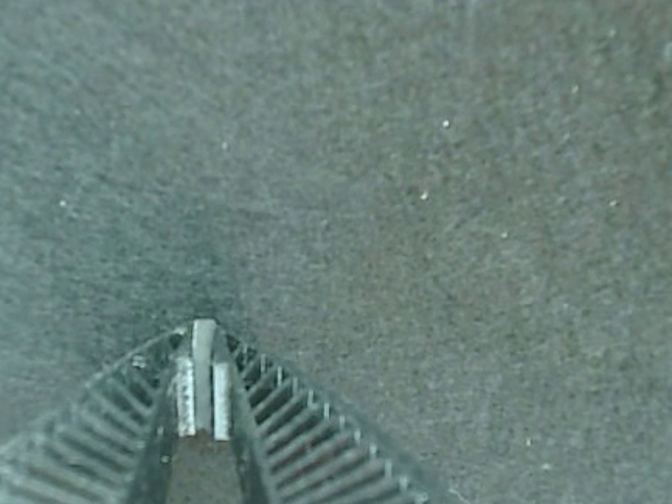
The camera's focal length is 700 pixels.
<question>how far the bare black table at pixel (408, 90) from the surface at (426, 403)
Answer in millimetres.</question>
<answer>65 millimetres</answer>
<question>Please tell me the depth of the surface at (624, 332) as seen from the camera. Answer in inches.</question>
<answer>Looks like 5.9 inches.</answer>
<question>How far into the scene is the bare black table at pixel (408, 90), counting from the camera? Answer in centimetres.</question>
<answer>The bare black table at pixel (408, 90) sits about 13.4 centimetres away.</answer>
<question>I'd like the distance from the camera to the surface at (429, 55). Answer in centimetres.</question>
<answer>Around 13.2 centimetres.</answer>
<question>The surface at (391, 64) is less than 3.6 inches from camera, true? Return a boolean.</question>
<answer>false</answer>
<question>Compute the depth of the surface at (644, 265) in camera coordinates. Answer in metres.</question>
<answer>Its depth is about 0.147 metres.</answer>
